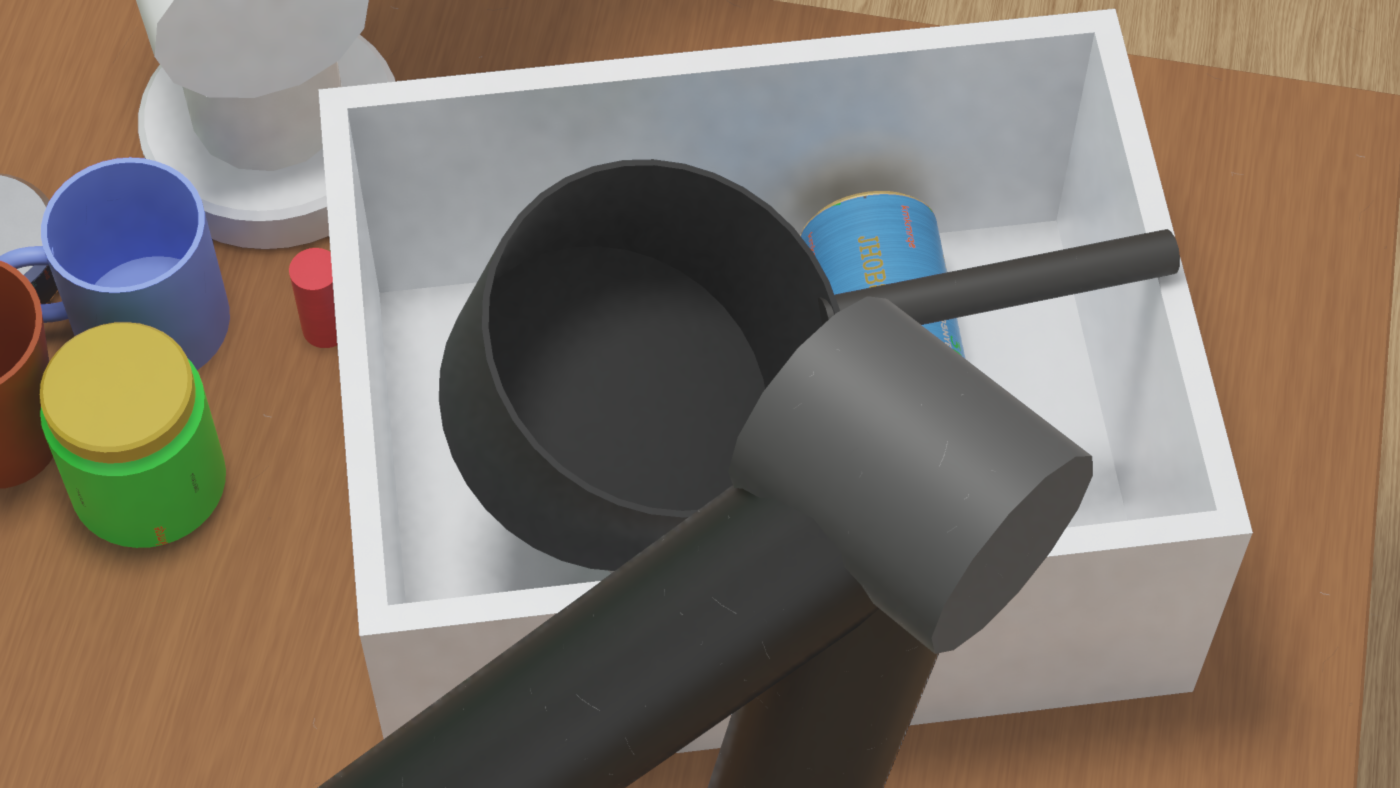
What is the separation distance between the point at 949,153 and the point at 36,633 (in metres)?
0.532

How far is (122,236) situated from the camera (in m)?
1.494

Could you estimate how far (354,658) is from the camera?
1.398 m

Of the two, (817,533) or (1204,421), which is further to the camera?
(1204,421)

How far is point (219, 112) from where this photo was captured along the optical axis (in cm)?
146.8

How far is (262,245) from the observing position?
151.6 cm

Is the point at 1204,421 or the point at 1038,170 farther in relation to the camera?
the point at 1038,170

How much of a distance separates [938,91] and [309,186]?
0.347 m

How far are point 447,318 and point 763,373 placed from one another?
0.230 meters

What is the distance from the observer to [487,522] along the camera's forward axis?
1.434 metres

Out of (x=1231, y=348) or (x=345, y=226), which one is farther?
(x=1231, y=348)

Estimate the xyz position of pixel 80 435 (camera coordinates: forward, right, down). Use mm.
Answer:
(1346, -300, 20)

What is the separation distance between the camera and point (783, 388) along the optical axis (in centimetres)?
81.4

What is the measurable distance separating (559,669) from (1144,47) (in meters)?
1.605

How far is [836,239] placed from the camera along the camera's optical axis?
1.444 m

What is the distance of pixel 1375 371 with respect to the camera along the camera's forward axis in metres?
1.487

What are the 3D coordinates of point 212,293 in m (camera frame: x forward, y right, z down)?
(1.456, -0.256, -0.053)
